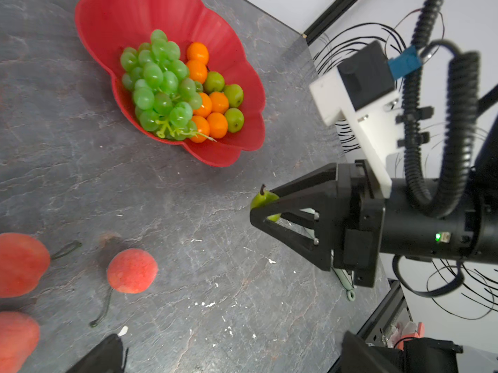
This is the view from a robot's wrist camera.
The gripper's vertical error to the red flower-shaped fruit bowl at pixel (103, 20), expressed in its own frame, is 145 mm up.
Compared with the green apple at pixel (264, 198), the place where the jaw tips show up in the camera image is lower.
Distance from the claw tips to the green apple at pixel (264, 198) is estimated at 141 mm.
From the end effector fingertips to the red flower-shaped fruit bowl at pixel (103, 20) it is 314 mm.
